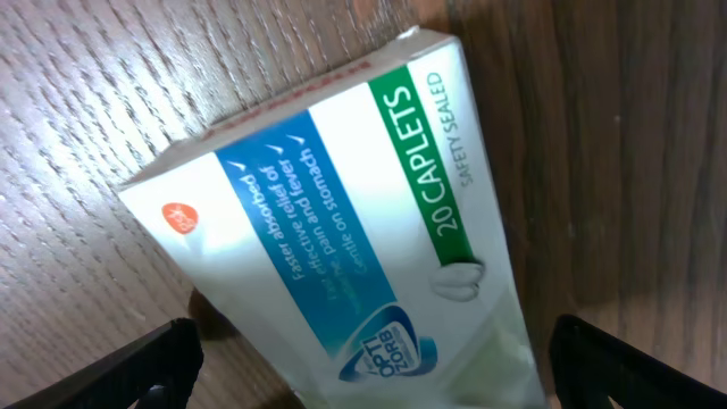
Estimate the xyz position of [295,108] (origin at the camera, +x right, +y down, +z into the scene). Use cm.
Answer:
(-1.0, -1.4, 5.4)

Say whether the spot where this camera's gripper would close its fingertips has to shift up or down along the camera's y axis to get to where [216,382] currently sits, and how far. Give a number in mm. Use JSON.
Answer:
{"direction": "down", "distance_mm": 20}

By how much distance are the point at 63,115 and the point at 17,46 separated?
0.044 feet

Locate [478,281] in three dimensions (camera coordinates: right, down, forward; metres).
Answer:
(0.019, 0.013, 0.063)

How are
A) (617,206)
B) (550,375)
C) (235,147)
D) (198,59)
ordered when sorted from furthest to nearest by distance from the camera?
(550,375) > (617,206) > (198,59) > (235,147)

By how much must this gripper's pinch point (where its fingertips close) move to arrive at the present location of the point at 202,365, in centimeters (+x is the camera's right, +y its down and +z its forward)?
(-4.7, 1.3, 1.2)

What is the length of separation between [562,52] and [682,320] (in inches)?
3.81

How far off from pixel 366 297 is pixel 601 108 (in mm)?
69

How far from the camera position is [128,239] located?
0.290 ft

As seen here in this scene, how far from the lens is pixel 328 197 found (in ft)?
0.182

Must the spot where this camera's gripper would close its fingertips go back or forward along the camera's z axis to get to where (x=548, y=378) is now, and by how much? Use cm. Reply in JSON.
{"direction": "forward", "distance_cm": 2.6}

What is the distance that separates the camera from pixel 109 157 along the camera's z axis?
0.262 feet

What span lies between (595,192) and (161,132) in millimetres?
104

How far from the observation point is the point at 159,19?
70 mm

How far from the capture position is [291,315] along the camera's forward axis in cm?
6.4

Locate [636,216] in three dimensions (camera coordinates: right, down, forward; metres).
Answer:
(0.072, 0.003, 0.097)

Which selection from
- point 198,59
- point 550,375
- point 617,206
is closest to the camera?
point 198,59

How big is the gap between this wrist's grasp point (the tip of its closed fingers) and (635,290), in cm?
8.2

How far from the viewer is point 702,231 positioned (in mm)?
100

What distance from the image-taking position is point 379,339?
6.6 centimetres

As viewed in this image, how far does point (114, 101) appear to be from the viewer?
0.246 feet

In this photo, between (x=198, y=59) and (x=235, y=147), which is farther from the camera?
(x=198, y=59)

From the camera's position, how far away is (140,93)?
0.074 m

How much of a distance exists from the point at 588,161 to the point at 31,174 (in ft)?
0.420

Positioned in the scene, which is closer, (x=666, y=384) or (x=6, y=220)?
(x=666, y=384)
